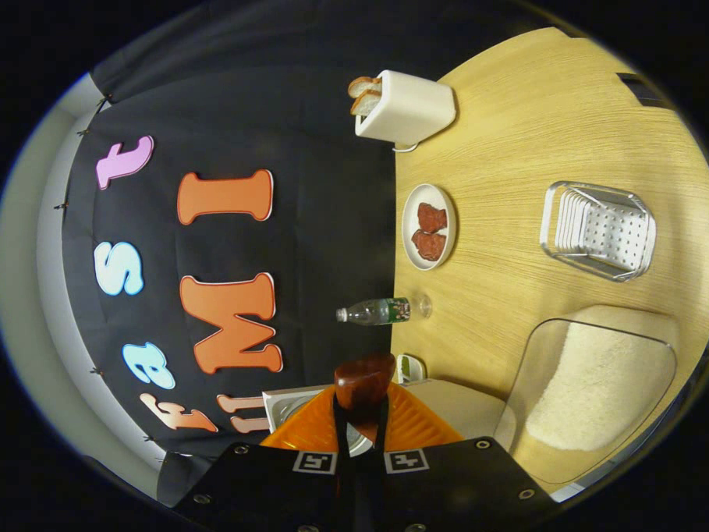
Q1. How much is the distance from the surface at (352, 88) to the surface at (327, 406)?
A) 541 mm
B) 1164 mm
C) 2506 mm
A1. A)

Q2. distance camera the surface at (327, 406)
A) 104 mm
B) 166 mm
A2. A)

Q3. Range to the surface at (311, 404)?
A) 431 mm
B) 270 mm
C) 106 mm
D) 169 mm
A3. C)

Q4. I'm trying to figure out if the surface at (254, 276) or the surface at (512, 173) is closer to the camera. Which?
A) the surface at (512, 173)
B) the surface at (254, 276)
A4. A)

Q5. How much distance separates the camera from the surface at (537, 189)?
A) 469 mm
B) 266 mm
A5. B)

